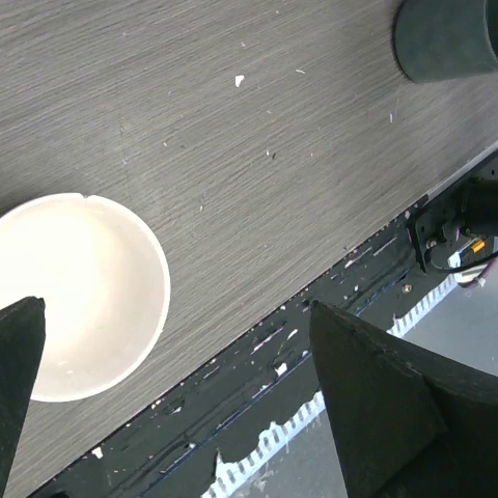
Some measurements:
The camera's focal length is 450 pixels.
**Question:** If the dark green cup were moved farther out on its current side of the gripper, which way would it go in the image, right or left?
**Answer:** Right.

**Question:** Which direction, right or left, do you sweep the dark green cup to get it farther from the gripper, as the camera sees it?
**Answer:** Right.

